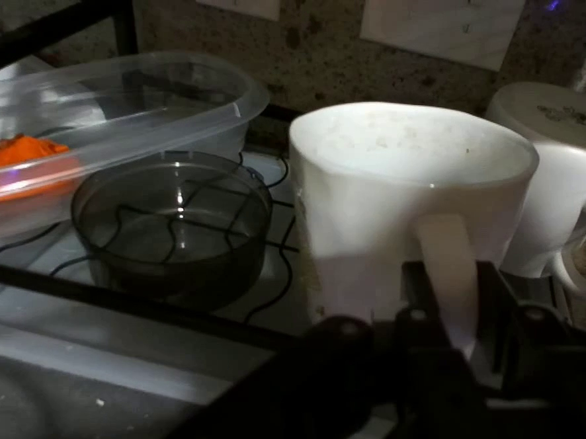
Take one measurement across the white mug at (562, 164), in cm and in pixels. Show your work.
True size ≈ 12.7 cm
Edge pixels: (555, 275), (568, 89)
Size in the image = sqrt((568 - 555)^2 + (275 - 89)^2) = 186 px
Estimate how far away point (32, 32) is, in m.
0.29
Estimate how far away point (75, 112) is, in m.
0.40
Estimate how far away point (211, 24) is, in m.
0.40
